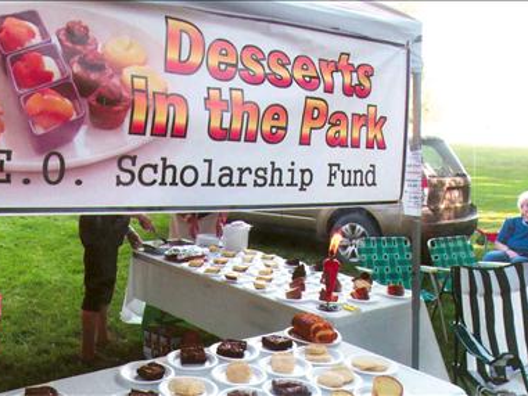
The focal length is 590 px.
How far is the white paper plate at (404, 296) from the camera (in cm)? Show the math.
Endpoints: (376, 293), (411, 294)
True span ≈ 20.7 cm
Span in pixels = √((411 − 376)² + (294 − 293)²) = 35 px
Distance = focal length × true span ÷ span in pixels = 590 × 20.7 ÷ 35 = 348.9 cm
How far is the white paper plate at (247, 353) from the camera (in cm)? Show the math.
Endpoints: (208, 350), (260, 352)
True span ≈ 20.8 cm
Span in pixels = √((260 − 208)² + (352 − 350)²) = 52 px
Distance = focal length × true span ÷ span in pixels = 590 × 20.8 ÷ 52 = 236.0 cm
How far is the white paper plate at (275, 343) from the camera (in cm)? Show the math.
Endpoints: (260, 343), (294, 343)
True span ≈ 14.1 cm
Span in pixels = 294 − 260 = 34 px
Distance = focal length × true span ÷ span in pixels = 590 × 14.1 ÷ 34 = 244.7 cm
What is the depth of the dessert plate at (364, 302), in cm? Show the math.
Endpoints: (346, 299), (381, 299)
True span ≈ 19.9 cm
Span in pixels = 381 − 346 = 35 px
Distance = focal length × true span ÷ span in pixels = 590 × 19.9 ÷ 35 = 335.5 cm
